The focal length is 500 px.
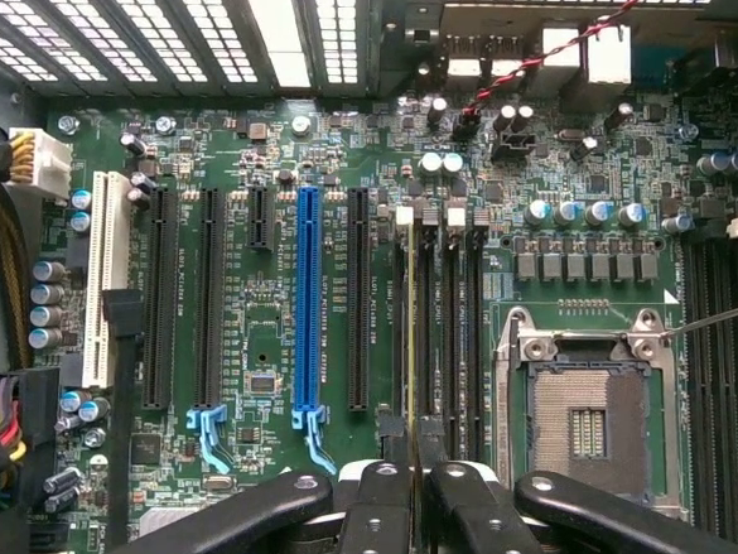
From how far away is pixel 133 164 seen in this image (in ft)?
0.70

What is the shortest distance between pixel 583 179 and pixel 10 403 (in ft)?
0.79

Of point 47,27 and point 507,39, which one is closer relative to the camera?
point 47,27

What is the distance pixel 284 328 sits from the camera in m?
0.21

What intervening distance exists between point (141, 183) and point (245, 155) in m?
0.04

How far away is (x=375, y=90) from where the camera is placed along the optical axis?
0.21 m

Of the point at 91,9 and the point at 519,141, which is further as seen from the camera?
the point at 519,141

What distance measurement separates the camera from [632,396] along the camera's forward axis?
204 millimetres

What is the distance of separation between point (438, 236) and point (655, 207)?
0.322 ft

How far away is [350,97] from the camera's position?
0.22 m

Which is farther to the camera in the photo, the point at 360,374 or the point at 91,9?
the point at 360,374

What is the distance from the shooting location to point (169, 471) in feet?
0.67

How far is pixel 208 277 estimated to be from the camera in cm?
20.5

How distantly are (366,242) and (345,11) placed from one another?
0.09 meters

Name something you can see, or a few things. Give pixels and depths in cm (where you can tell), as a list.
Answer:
- processor socket [593, 410]: 20.4 cm
- ram [411, 335]

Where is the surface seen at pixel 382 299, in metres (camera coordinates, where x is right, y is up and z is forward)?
(0.006, -0.010, 0.209)

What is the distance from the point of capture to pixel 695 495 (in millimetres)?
202

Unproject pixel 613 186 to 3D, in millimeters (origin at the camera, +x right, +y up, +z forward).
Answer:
(107, 40, 215)
